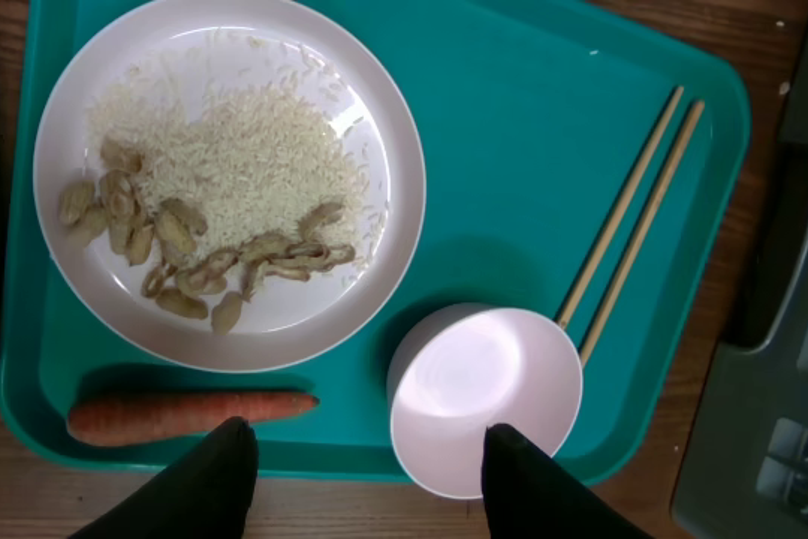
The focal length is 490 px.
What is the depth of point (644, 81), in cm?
30.4
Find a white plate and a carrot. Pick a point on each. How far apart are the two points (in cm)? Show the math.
White plate: pixel (178, 36), depth ≈ 22.5 cm
Carrot: pixel (115, 419), depth ≈ 24.7 cm
Difference in the image plane ≈ 19.0 cm
Depth difference = 24.7 - 22.5 = 2.2 cm
Distance = sqrt(difference in the image plane^2 + depth difference^2) = sqrt(19.0^2 + 2.2^2) = 19.1 cm
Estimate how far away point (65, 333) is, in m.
0.251
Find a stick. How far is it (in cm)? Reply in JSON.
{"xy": [696, 110], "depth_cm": 31.5}
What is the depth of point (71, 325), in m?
0.251
